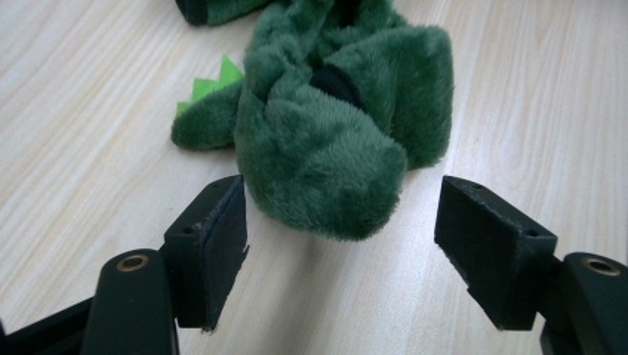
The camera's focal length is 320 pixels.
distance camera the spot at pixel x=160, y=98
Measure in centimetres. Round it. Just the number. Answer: 19
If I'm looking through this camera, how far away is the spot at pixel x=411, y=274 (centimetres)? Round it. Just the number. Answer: 17
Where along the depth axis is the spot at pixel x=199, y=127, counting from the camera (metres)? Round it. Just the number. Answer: 0.16
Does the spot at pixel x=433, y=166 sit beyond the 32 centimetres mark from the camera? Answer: Nope
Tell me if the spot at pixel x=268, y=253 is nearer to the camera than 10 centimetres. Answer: Nope
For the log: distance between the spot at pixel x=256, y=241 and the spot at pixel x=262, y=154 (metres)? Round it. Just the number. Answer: 0.05
